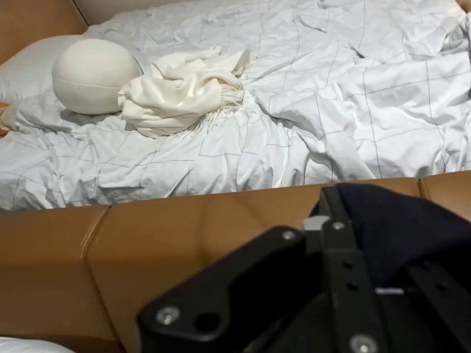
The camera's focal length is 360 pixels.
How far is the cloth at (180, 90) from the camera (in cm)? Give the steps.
Physical size ≈ 47.6 cm
Edges: (122, 110), (244, 69)
Apparent size = √((244 − 122)² + (110 − 69)²) = 129 px
Distance from the camera = focal length × physical size ÷ apparent size = 360 × 47.6 ÷ 129 = 132.8 cm
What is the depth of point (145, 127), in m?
1.28
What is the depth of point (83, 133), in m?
1.37
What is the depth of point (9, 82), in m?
1.67
